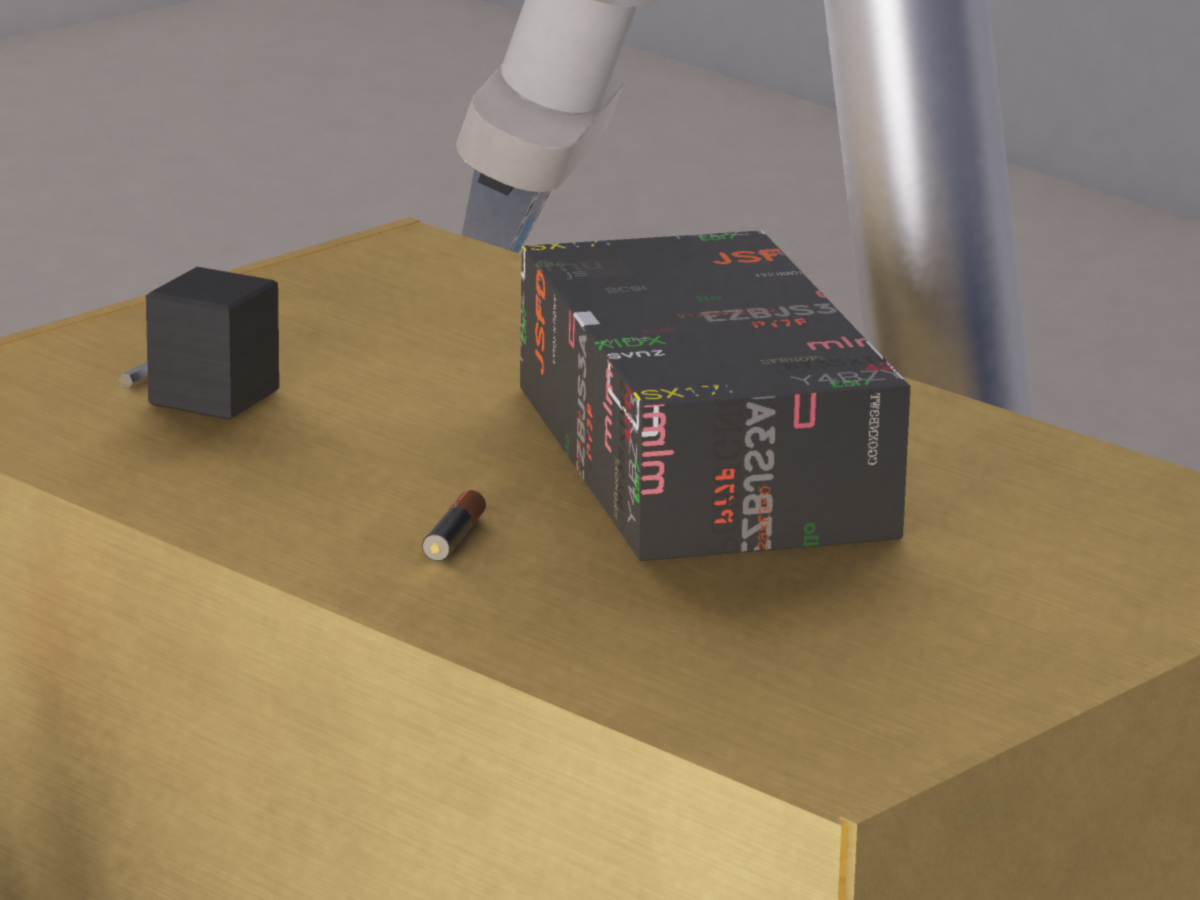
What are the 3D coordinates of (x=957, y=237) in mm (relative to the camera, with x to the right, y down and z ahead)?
(149, -88, 1629)

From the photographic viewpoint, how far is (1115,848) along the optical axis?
1.308 metres

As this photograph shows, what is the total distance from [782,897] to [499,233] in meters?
0.685

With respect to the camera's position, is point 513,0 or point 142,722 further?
point 513,0

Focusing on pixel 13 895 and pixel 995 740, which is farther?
pixel 13 895

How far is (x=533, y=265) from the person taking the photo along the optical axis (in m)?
1.505

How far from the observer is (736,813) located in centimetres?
122.3

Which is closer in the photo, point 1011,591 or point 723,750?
point 723,750

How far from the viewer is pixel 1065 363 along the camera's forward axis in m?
4.299

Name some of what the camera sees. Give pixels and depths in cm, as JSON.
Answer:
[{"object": "block", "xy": [212, 342], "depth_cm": 149.6}]

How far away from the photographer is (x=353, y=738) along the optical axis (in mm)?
1346

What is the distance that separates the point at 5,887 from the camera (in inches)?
59.76

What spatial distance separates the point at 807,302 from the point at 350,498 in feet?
0.612

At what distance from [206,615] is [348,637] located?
7.5cm

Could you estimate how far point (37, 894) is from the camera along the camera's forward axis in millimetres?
1504

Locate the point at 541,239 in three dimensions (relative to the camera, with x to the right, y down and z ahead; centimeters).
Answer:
(-7.0, -25.1, 467.2)

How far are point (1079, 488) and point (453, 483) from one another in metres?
0.232

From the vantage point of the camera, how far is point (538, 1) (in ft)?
5.911
